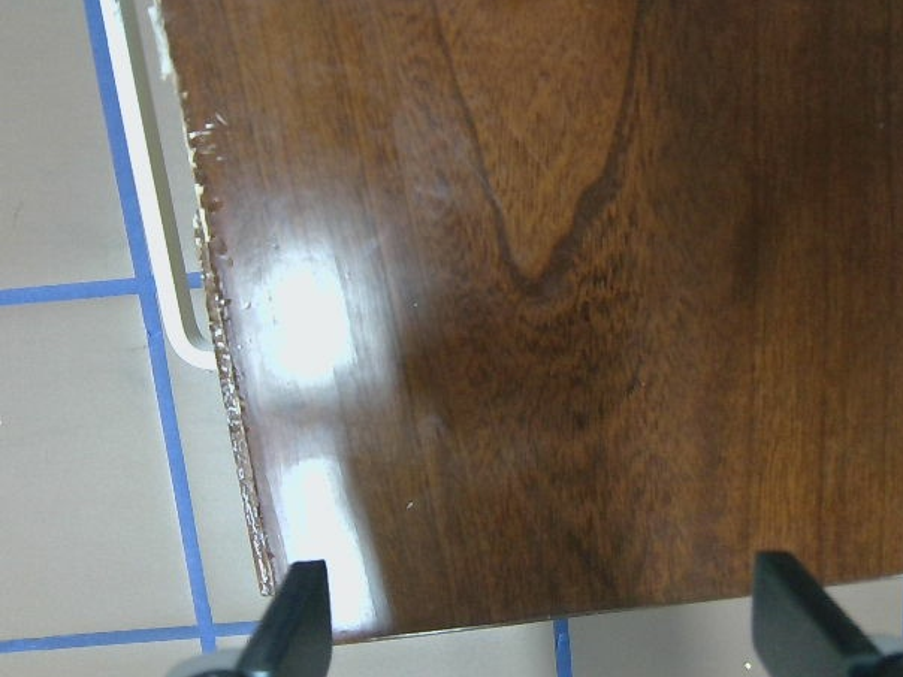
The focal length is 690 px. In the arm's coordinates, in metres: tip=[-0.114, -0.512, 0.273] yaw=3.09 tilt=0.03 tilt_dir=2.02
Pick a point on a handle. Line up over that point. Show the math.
Handle: pixel (177, 298)
Going straight down, the gripper lands at: (518, 466)
Offset right in the picture ≈ -0.137 m
Offset up in the picture ≈ 0.053 m
Picture right, in the arm's axes = (cos(yaw), sin(yaw)) = (cos(3.09), sin(3.09)) = (-0.999, 0.052)
Picture up, in the arm's axes = (-sin(yaw), cos(yaw)) = (-0.052, -0.999)
Move = offset right × picture right + offset up × picture up = -0.137 × (-0.999, 0.052) + 0.053 × (-0.052, -0.999) = (0.134, -0.060) m
Target = tip + move = (-0.114, -0.512) + (0.134, -0.060) = (0.020, -0.572) m
Length of the move = √(0.134² + (-0.060)²) = 0.147 m
Lined up to begin with (within 0.02 m)? 0.147 ≥ 0.02, so no
